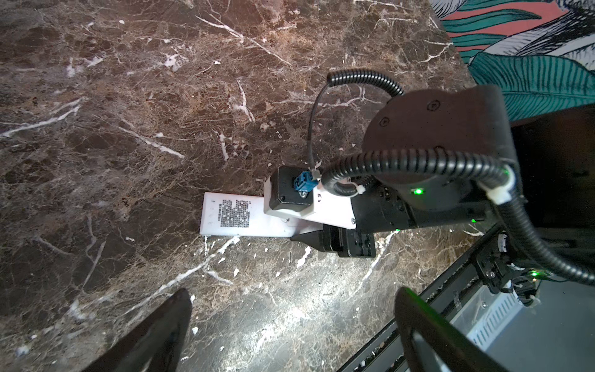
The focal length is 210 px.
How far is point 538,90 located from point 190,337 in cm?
86.7

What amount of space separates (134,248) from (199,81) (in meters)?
0.230

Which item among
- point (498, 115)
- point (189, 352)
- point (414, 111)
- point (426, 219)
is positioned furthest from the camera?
point (189, 352)

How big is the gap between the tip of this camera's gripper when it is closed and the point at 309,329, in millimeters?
226

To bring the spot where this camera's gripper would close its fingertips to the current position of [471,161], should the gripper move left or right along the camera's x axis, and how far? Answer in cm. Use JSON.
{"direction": "right", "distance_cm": 8.4}

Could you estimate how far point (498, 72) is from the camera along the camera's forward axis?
22.43 inches

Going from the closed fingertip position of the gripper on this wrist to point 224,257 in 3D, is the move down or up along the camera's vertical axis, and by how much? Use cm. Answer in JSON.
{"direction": "down", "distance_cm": 4.2}

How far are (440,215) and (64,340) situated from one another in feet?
1.191

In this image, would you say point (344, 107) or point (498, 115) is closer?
point (498, 115)

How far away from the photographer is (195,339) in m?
0.235

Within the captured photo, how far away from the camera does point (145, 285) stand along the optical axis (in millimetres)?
233

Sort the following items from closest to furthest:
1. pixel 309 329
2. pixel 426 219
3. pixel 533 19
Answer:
1. pixel 426 219
2. pixel 309 329
3. pixel 533 19

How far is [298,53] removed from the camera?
1.280ft

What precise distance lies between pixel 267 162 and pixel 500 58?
70.2cm

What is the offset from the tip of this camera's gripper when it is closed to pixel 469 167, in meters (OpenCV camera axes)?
(0.084, -0.056, 0.003)

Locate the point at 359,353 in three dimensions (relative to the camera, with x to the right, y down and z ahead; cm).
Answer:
(9.5, 22.5, 28.7)

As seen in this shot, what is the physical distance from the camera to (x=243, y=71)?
0.343m

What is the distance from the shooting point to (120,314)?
0.220 metres

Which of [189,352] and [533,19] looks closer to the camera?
[189,352]

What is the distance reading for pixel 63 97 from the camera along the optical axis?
0.255 m

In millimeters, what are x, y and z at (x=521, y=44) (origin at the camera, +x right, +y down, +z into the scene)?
(574, -313, 519)

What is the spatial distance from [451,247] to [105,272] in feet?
1.717

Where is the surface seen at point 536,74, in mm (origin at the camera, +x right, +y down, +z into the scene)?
(606, -241, 514)

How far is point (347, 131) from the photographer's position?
380mm

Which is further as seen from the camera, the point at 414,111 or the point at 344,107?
the point at 344,107

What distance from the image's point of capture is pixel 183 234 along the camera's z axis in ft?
0.845

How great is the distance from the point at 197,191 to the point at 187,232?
49mm
